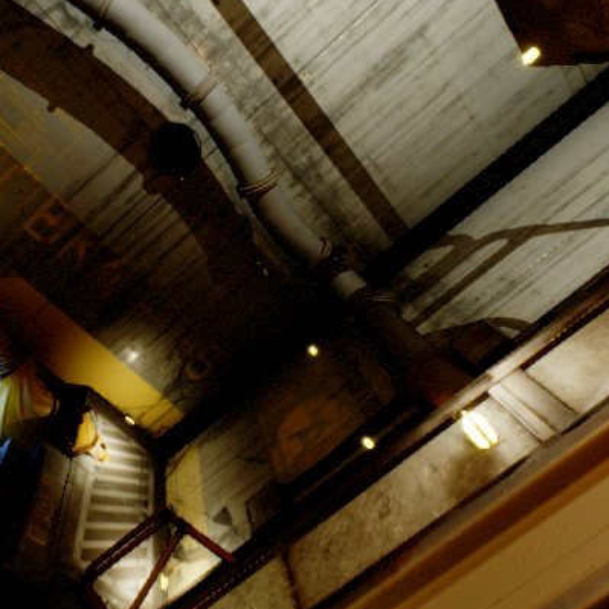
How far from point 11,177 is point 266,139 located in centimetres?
402

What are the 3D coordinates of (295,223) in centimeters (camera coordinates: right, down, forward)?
(-17, -121, 718)

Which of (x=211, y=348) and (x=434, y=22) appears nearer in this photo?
(x=434, y=22)

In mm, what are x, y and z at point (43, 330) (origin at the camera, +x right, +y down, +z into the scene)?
(-4526, 444, 7909)

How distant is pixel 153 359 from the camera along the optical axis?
872 centimetres

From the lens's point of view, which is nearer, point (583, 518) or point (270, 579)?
point (583, 518)

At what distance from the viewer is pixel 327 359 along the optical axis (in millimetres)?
8336

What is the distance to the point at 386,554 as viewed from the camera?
8.16ft

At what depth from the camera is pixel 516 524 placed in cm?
225

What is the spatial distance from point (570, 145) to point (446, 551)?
798cm

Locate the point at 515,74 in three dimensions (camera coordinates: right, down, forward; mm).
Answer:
(3390, -3823, 8444)

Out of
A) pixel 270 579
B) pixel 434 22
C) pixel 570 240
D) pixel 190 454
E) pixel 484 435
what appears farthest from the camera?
pixel 190 454

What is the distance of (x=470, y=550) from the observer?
2.25m

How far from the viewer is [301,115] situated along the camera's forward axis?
25.3ft

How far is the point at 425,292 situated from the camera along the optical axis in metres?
8.03

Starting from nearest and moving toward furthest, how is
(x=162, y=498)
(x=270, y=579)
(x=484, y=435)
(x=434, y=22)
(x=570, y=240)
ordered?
(x=484, y=435) < (x=270, y=579) < (x=570, y=240) < (x=434, y=22) < (x=162, y=498)

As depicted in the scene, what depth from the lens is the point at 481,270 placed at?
7605 millimetres

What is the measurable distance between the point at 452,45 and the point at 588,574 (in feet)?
26.0

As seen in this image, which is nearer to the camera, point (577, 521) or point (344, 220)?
point (577, 521)

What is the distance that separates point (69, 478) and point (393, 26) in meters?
8.22

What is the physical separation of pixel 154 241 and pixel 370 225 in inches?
148

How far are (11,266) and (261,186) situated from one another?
434 centimetres

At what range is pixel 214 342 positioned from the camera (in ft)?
29.3
